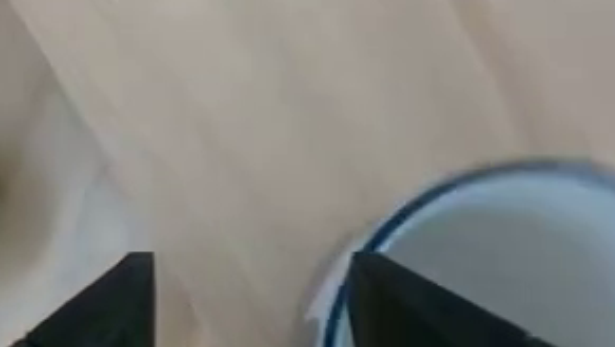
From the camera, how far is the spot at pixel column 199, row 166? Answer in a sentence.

Measured from the camera, the spot at pixel column 199, row 166 is 24.5 centimetres away.

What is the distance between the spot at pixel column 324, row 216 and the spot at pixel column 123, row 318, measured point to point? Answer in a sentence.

Between the spot at pixel column 324, row 216 and the spot at pixel column 123, row 318, the distance is 17.3 centimetres.

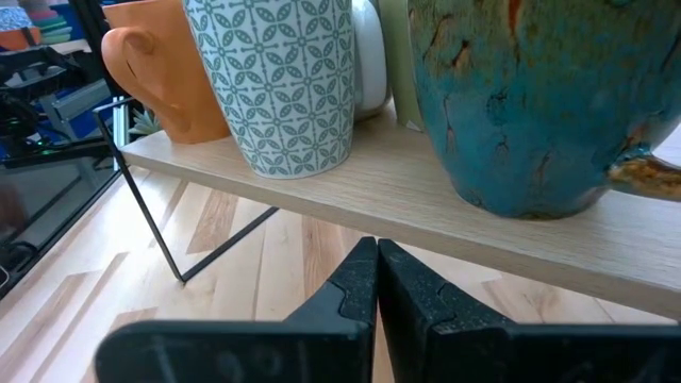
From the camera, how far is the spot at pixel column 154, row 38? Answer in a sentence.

Measured from the camera, the spot at pixel column 154, row 38 is 19.6 centimetres away.

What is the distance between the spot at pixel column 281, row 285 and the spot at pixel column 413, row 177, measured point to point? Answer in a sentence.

Between the spot at pixel column 281, row 285 and the spot at pixel column 413, row 177, the distance is 20.8 centimetres.

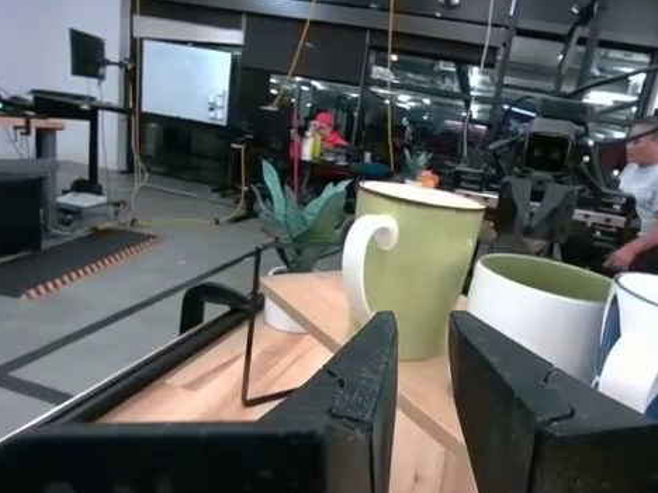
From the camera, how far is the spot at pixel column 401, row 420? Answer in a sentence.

Measured from the camera, the spot at pixel column 401, row 420 is 51.4 centimetres away.

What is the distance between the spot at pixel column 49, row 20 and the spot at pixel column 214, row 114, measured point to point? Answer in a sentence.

Between the spot at pixel column 49, row 20 and the spot at pixel column 214, row 114, the distance is 166.3 centimetres.

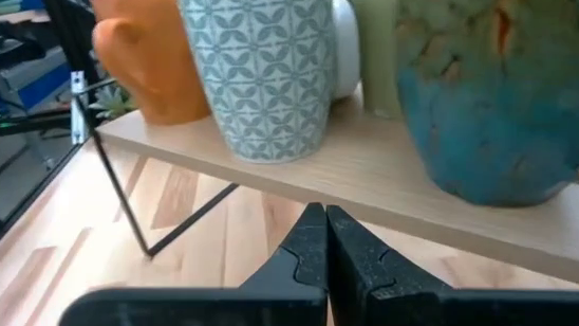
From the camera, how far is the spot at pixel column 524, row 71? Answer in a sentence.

Measured from the camera, the spot at pixel column 524, row 71 is 9.7 centimetres away.

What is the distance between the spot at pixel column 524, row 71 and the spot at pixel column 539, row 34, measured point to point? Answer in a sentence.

Between the spot at pixel column 524, row 71 and the spot at pixel column 539, row 34, the distance is 1.0 centimetres.

